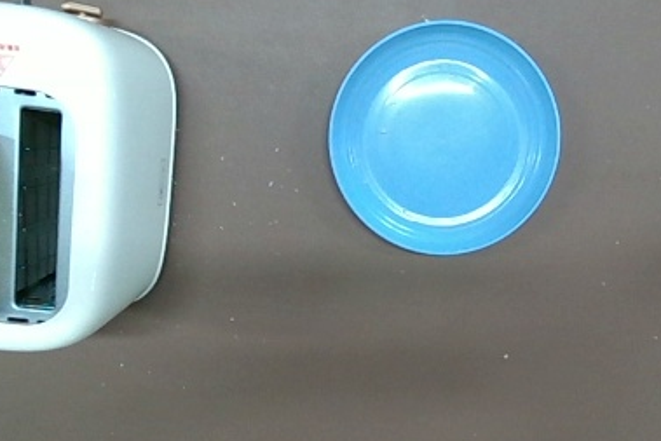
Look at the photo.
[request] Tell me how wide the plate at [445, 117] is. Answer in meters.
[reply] 0.197
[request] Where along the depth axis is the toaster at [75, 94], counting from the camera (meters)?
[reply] 0.414
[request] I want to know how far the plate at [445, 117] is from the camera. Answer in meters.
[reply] 0.589
